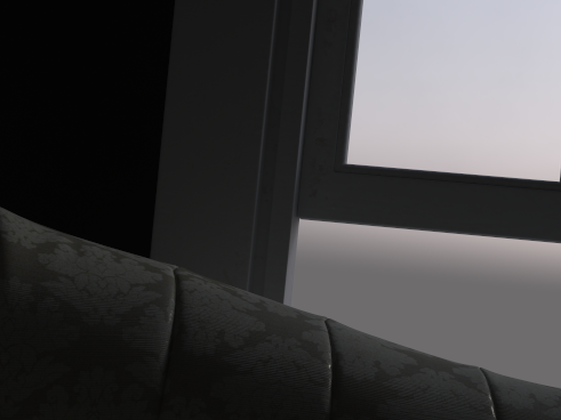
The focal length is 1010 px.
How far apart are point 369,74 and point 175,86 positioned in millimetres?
351

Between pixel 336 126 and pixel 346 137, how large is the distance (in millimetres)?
28

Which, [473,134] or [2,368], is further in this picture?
[473,134]

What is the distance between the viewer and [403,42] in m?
1.85

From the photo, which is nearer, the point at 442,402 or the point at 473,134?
the point at 442,402

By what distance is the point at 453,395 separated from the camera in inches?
48.9

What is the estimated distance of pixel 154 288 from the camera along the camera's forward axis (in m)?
1.27

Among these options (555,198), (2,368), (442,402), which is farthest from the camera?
(555,198)

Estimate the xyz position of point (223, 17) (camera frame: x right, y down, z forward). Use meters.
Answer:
(-0.10, -0.33, 1.79)

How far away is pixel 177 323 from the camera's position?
4.07ft

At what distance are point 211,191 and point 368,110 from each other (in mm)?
325

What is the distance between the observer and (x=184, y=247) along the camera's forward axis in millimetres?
1767

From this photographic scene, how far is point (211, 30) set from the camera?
5.86 ft

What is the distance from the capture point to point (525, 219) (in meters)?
1.77

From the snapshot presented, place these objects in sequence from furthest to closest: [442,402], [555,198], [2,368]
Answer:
[555,198]
[442,402]
[2,368]

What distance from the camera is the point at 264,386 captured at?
1.20m

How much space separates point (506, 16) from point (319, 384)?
35.2 inches

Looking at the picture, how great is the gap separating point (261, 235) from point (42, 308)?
661mm

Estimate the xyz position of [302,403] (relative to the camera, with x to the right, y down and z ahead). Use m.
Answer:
(0.03, 0.23, 1.19)

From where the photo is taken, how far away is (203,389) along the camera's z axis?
3.88 ft

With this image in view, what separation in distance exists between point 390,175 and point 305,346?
616mm

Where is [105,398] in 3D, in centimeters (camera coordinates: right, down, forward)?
(-20, 22, 115)

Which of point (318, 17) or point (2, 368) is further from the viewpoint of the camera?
point (318, 17)
